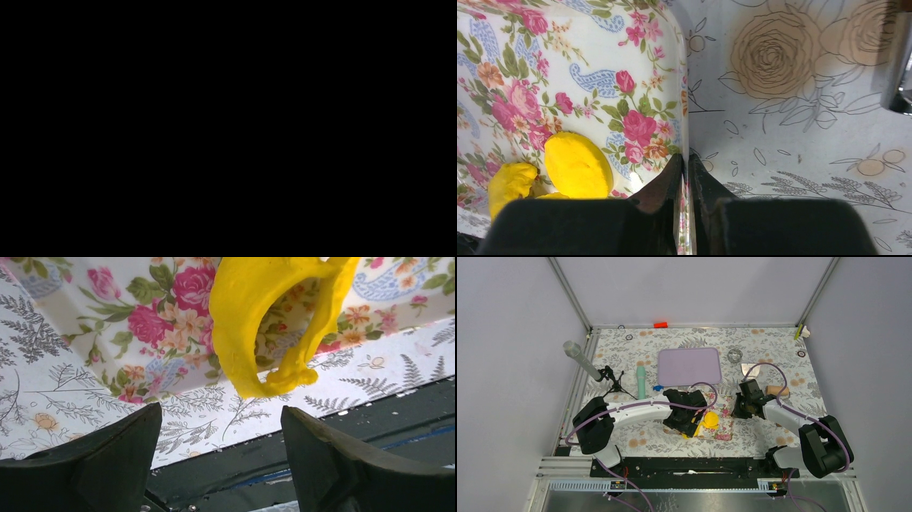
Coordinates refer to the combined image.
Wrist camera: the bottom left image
The forward distance from the fingertips along the approach axis to the dough at <250, 308> is 29 millimetres.
The left/right displacement of the dough at <250, 308> relative to the tool tip is 16 millimetres to the right.
